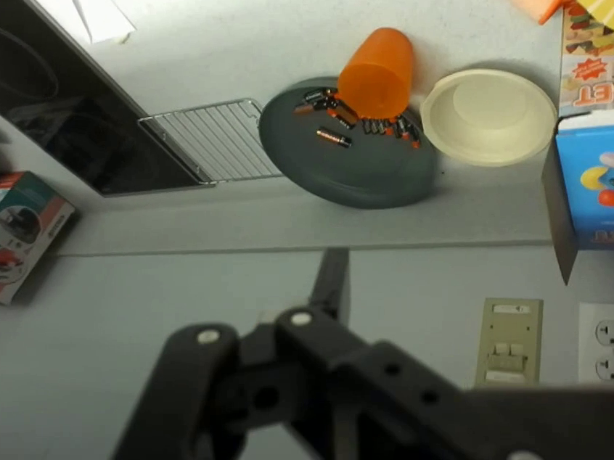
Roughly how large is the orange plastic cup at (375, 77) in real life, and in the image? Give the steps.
Physical size ≈ 9.9 cm
Edges: (371, 118), (380, 28)
Apparent size = √((380 - 371)² + (118 - 28)²) = 90 px
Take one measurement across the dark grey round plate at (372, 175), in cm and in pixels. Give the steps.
Physical size ≈ 26.0 cm
Edges: (270, 101), (421, 199)
Apparent size = √((421 - 270)² + (199 - 101)²) = 180 px
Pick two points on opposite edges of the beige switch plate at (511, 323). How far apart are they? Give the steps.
Physical size ≈ 6.9 cm
Edges: (479, 341), (540, 344)
Apparent size = √((540 - 479)² + (344 - 341)²) = 61 px
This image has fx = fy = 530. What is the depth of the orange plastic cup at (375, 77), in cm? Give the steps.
Distance = focal length × physical size / apparent size = 530 × 9.9 / 90 = 58.3 cm
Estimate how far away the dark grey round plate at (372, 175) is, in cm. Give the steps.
Distance = focal length × physical size / apparent size = 530 × 26.0 / 180 = 76.6 cm
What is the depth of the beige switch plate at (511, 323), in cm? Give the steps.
Distance = focal length × physical size / apparent size = 530 × 6.9 / 61 = 60.0 cm
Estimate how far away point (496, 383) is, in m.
0.597
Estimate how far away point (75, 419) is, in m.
0.837
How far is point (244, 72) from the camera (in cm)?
70.8
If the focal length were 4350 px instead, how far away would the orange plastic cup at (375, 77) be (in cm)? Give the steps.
Distance = focal length × physical size / apparent size = 4350 × 9.9 / 90 = 478.5 cm
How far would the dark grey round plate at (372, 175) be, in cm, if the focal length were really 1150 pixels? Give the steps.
Distance = focal length × physical size / apparent size = 1150 × 26.0 / 180 = 166.1 cm
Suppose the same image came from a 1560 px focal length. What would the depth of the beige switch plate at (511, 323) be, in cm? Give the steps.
Distance = focal length × physical size / apparent size = 1560 × 6.9 / 61 = 176.5 cm
